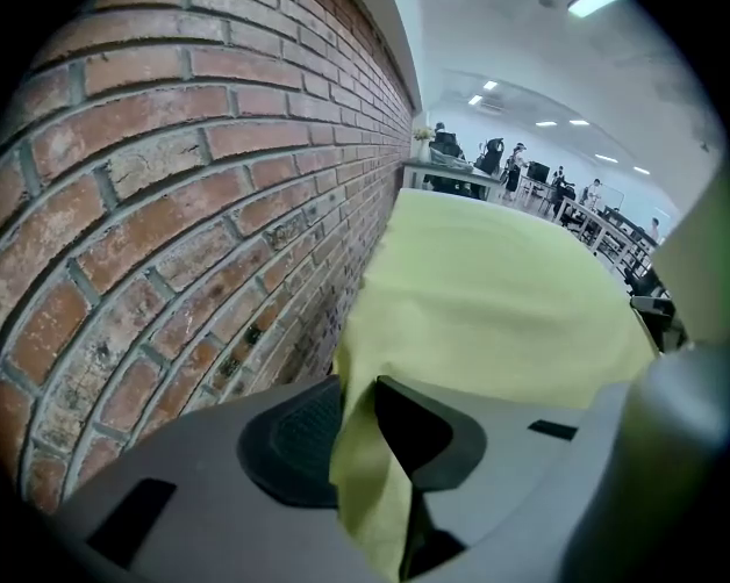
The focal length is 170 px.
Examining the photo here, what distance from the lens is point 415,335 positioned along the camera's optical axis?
137mm

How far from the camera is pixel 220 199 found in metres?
0.17

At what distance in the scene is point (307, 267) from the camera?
0.43m

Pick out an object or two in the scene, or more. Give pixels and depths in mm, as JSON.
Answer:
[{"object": "yellow-green tablecloth", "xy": [505, 307], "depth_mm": 146}]

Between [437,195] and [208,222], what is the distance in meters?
0.48

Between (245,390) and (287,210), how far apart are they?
373mm

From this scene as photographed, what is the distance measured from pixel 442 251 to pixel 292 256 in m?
0.30

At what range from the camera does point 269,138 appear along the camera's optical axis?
21.0 centimetres

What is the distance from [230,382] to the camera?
243 mm

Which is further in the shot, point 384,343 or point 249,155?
point 249,155

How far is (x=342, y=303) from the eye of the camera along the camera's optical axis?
0.75 metres

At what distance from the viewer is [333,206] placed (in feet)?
1.58

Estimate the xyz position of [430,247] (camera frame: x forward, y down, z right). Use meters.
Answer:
(0.212, -0.056, 0.084)

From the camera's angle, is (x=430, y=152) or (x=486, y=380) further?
(x=430, y=152)

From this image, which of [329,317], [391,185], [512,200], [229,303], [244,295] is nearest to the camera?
[229,303]

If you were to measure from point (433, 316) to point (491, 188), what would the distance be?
162.5 cm

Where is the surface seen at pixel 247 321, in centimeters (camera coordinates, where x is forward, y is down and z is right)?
(27.1, 5.3, -20.8)

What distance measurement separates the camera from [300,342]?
1.546 feet
